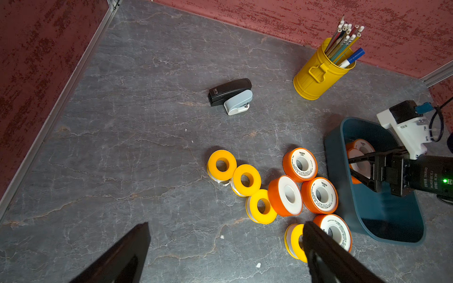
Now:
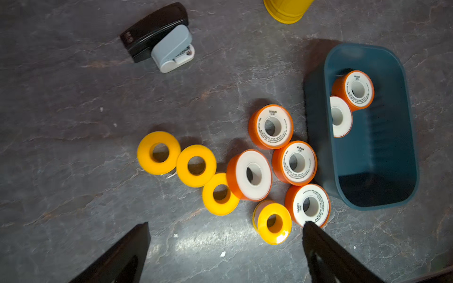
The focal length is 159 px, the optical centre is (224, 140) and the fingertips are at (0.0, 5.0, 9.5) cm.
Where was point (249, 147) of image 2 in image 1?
[283, 177]
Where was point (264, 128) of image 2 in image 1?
[296, 164]
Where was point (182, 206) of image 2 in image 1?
[229, 212]
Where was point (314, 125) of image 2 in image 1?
[333, 168]
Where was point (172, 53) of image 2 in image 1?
[239, 104]
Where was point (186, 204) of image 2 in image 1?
[233, 211]
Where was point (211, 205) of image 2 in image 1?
[255, 213]
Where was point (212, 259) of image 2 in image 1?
[249, 267]
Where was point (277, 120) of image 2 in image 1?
[304, 160]
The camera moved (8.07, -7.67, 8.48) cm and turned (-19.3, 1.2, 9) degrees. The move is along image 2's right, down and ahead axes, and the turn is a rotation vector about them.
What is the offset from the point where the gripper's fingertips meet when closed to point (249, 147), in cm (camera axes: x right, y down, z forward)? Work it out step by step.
Same point in image 1: (283, 177)
Lens distortion: small, but non-square pixels can throw off triangulation
Depth ≈ 27.8 cm
Right of the camera = (x − centre x) × depth / focal length = (249 − 224) × 27.8 / 159 = 4.4 cm
Down from the camera = (y − centre y) × depth / focal length = (147 − 140) × 27.8 / 159 = 1.2 cm
Offset = (right, down, depth) − fingertips = (4.4, 1.2, 27.8) − (0.0, 5.0, 9.5) = (4.4, -3.8, 18.3) cm
If I closed now, would that point be between the fingertips? no
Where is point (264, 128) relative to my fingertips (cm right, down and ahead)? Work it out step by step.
Same point in image 1: (296, 164)
Lens distortion: small, but non-square pixels can throw off triangulation
Depth ≈ 26.2 cm
Right of the camera ≈ 6.5 cm
Down from the camera ≈ -1.8 cm
Offset = (right, down, depth) − fingertips = (6.5, -1.8, 26.2) − (0.0, 5.0, 9.5) = (6.5, -6.8, 16.7) cm
If I closed now, would that point be between the fingertips? no
